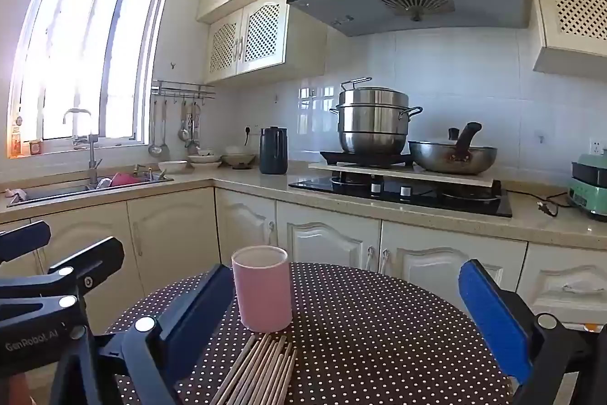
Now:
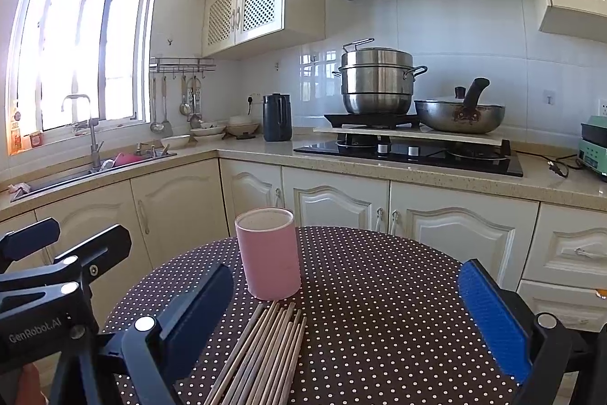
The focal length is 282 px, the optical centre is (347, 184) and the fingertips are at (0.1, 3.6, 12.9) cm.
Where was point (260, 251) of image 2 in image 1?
[254, 285]
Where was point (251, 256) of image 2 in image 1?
[245, 290]
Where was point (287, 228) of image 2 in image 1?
[281, 266]
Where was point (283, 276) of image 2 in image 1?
[275, 310]
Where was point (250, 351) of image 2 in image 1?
[242, 379]
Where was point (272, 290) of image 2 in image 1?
[264, 323]
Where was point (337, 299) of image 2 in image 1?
[327, 334]
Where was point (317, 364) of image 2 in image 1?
[306, 394]
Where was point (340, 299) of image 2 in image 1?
[330, 335]
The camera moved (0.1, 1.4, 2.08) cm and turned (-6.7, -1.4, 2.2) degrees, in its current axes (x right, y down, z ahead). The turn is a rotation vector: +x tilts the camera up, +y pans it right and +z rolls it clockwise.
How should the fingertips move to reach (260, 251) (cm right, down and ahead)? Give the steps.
Same point in image 1: (254, 285)
Lens distortion: small
With the camera's turn undone = (254, 285) rotated by (6.7, 1.4, -2.2) degrees = (268, 252)
Parallax in x = 268 - 260 = 8 px, too small to triangulate
Depth by eye ≈ 33.6 cm
Right of the camera ≈ -10.9 cm
Down from the camera ≈ 8.4 cm
Offset = (right, down, depth) - fingertips = (-10.9, 8.4, 33.6) - (0.1, 3.6, 12.9) = (-11.0, 4.8, 20.7) cm
If I closed now, would that point be between the fingertips? no
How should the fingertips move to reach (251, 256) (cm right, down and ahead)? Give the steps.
Same point in image 1: (245, 290)
Lens distortion: too large to triangulate
Depth by eye ≈ 34.0 cm
Right of the camera ≈ -12.3 cm
Down from the camera ≈ 9.4 cm
Offset = (right, down, depth) - fingertips = (-12.3, 9.4, 34.0) - (0.1, 3.6, 12.9) = (-12.4, 5.8, 21.1) cm
If I closed now, would that point be between the fingertips? no
